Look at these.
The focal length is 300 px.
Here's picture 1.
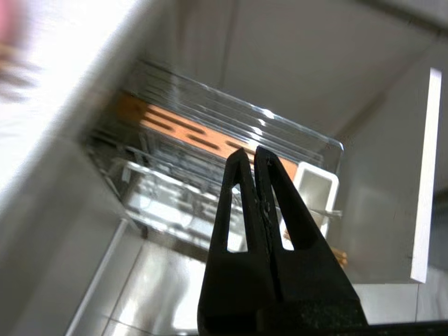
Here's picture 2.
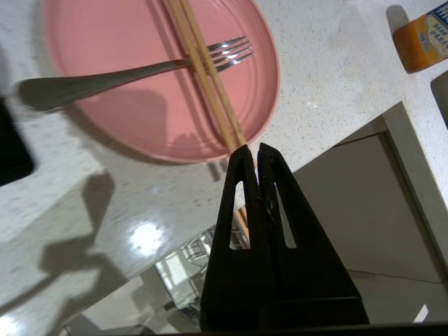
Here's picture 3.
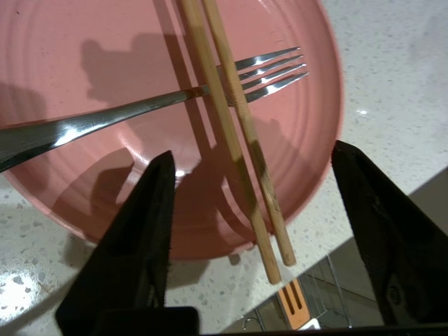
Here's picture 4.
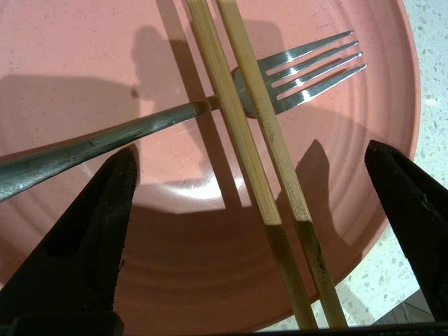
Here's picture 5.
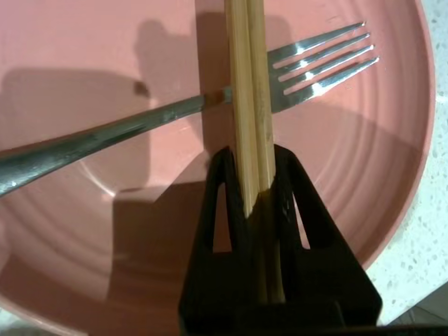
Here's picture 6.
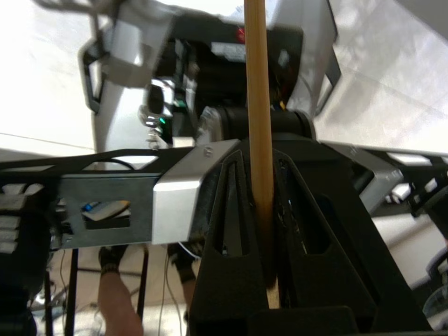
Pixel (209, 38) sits 0.569 m from the camera.
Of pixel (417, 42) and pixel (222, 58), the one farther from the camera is pixel (417, 42).
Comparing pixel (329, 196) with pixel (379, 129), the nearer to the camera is pixel (329, 196).
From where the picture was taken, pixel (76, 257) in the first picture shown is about 0.451 m away.
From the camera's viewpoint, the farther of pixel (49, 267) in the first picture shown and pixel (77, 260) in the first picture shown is pixel (77, 260) in the first picture shown.
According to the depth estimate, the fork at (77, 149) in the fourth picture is 0.109 m from the camera.
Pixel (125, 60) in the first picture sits 0.285 m from the camera.
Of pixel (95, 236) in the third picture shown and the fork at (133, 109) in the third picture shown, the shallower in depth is pixel (95, 236) in the third picture shown.
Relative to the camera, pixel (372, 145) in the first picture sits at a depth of 0.527 m.
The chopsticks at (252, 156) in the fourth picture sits 0.108 m from the camera.
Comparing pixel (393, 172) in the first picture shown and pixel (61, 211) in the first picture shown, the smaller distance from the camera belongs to pixel (61, 211) in the first picture shown.
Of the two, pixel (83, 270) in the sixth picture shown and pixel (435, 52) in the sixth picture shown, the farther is pixel (83, 270) in the sixth picture shown.
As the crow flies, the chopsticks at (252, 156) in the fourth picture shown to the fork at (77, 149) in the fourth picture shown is 0.062 m.
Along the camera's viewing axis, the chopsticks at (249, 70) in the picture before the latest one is 0.111 m out.
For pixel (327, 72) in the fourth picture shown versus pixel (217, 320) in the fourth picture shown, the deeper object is pixel (327, 72) in the fourth picture shown.
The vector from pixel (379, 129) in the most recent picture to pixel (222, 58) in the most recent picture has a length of 0.863 m.
